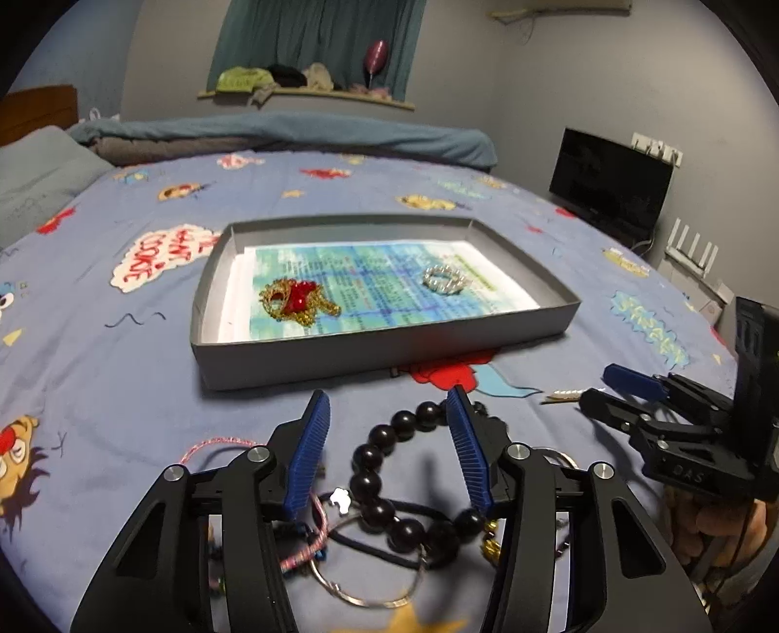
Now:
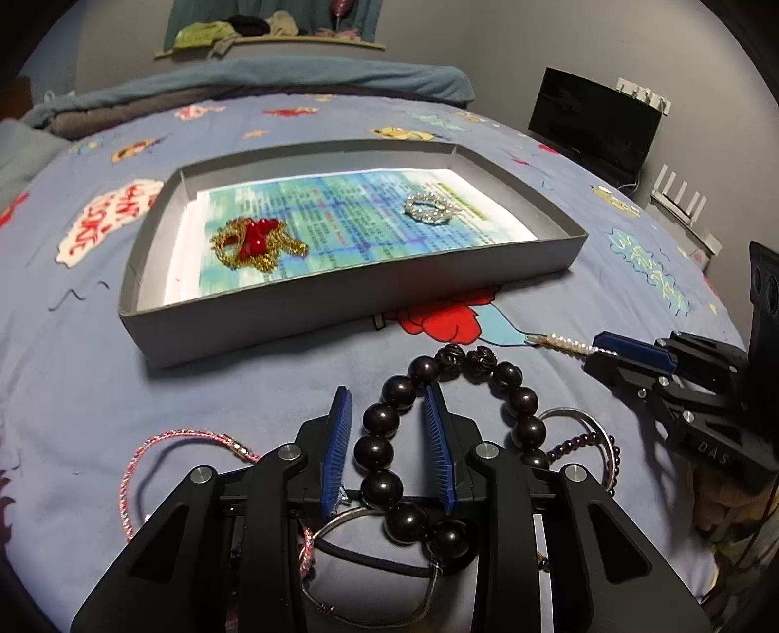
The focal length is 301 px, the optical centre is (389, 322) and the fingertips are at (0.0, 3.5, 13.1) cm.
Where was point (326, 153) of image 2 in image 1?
[358, 224]
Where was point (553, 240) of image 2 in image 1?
[548, 308]
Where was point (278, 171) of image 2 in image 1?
[316, 236]
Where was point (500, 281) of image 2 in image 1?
[499, 344]
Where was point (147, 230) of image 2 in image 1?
[206, 277]
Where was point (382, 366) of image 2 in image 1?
[395, 405]
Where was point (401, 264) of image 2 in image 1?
[416, 328]
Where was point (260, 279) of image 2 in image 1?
[301, 332]
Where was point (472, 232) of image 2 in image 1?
[479, 302]
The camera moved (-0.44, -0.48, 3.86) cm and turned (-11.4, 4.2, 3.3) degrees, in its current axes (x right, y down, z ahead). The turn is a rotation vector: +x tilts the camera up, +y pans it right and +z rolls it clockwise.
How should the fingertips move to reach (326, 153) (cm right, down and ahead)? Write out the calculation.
In image 1: (358, 224)
Lens distortion: too large to triangulate
Depth by eye ≈ 24.8 cm
Right of the camera ≈ -6.0 cm
Down from the camera ≈ -16.0 cm
From the fingertips = (right, down, depth) - fingertips = (-6.0, -16.0, 24.8) - (0.0, 3.5, 13.1) = (-6.0, -19.5, 11.7) cm
Between the fingers? no
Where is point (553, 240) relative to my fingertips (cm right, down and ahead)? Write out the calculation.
In image 1: (548, 308)
Lens distortion: too large to triangulate
Depth by eye ≈ 16.9 cm
Right of the camera ≈ 10.6 cm
Down from the camera ≈ -5.3 cm
From the fingertips = (right, down, depth) - fingertips = (10.6, -5.3, 16.9) - (0.0, 3.5, 13.1) = (10.6, -8.8, 3.8) cm
Between the fingers? no
